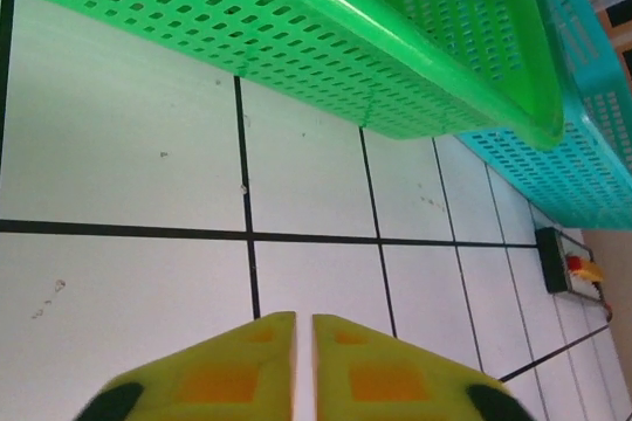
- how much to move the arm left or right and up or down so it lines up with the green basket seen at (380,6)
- right 0.02 m, up 0.05 m
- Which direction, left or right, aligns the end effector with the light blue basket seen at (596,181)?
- right
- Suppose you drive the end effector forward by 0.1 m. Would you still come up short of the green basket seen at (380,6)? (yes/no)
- no
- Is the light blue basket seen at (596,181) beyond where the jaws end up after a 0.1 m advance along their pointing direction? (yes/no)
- yes
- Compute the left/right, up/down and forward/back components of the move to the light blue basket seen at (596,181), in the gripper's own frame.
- right 0.26 m, down 0.12 m, forward 0.29 m
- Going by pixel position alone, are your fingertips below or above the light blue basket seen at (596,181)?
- below
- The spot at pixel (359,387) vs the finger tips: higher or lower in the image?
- lower
